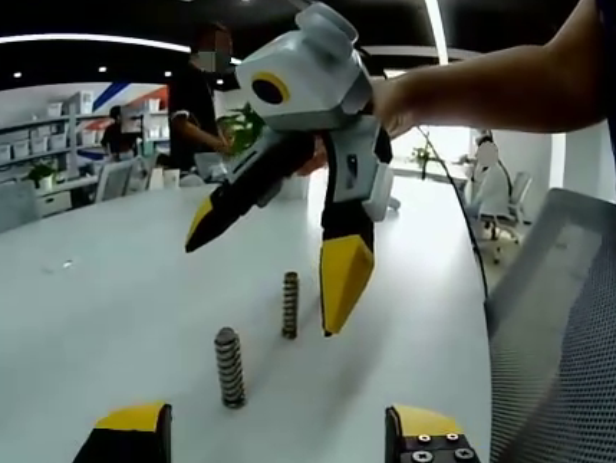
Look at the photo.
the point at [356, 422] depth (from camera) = 0.166 m
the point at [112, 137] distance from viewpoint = 3.331 m
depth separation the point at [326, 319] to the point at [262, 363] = 0.078 m
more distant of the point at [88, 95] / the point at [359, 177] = The point at [88, 95]
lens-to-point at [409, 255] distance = 0.478 m
